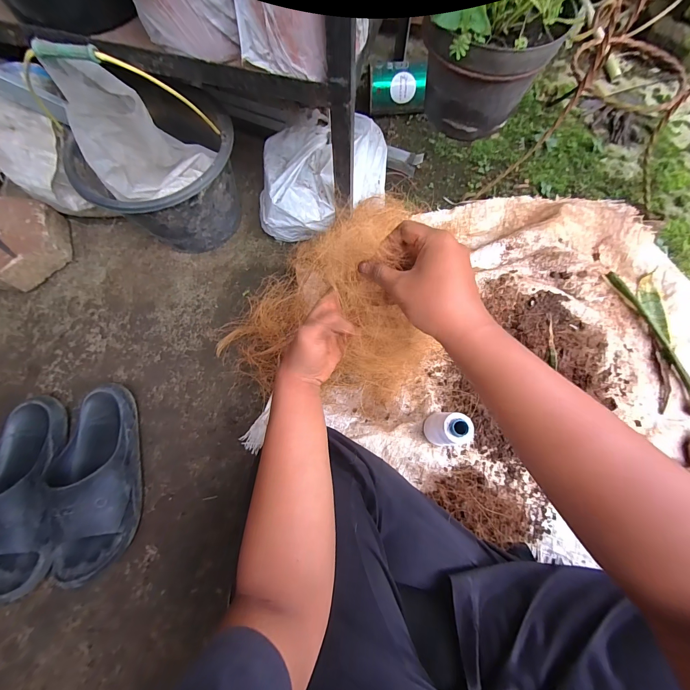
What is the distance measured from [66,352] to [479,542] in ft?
2.712

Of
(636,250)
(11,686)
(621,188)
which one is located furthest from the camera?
(621,188)

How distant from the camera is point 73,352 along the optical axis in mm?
620

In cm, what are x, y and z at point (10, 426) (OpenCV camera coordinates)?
(-58.0, 14.1, 53.4)

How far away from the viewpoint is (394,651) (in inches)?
13.32

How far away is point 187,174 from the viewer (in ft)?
1.907

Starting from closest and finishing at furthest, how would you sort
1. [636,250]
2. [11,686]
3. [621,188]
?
[11,686] < [636,250] < [621,188]

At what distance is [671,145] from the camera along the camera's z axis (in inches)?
29.94

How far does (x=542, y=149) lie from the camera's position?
740 mm

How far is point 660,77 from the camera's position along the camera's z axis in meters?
0.827

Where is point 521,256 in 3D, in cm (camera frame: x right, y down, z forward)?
(35.1, -17.7, 61.2)

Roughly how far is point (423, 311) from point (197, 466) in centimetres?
49.2

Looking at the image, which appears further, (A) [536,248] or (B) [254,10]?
(A) [536,248]

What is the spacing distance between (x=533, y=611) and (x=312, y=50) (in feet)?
2.381

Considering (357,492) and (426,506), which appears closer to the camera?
(357,492)

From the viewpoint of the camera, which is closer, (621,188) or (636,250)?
(636,250)

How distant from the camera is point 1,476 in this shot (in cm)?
51.6

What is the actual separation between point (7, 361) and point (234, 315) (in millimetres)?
470

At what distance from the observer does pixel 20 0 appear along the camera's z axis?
0.408 metres

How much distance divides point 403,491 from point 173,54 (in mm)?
667

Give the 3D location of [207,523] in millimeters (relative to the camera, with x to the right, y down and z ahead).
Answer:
(-235, 305, 527)

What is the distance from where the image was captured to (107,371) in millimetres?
606
